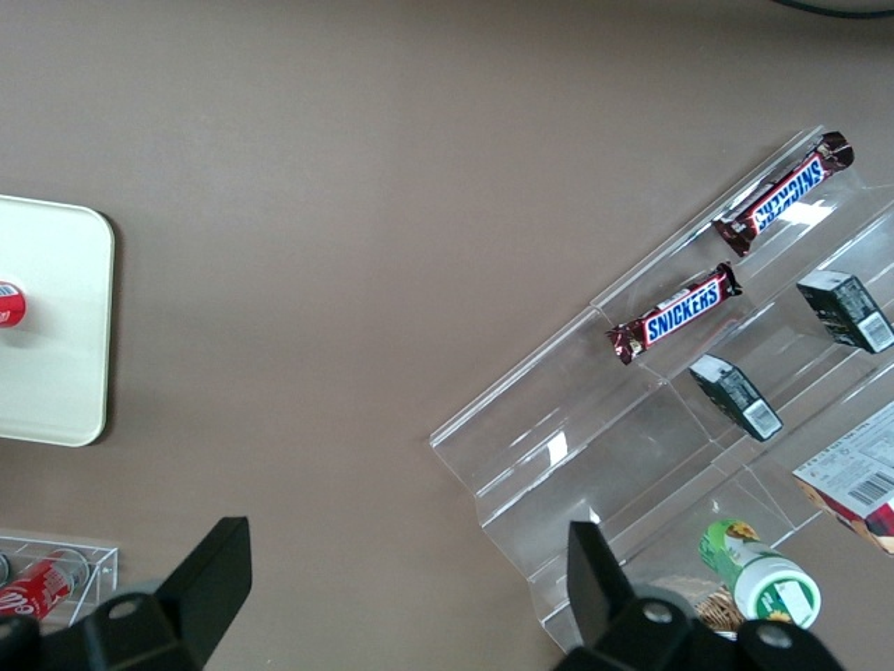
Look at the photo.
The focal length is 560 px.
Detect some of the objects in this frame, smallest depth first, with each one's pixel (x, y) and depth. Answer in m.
small black box: [725, 385]; 0.465 m
chocolate bar: [629, 340]; 0.529 m
clear plastic display rack: [637, 450]; 0.616 m

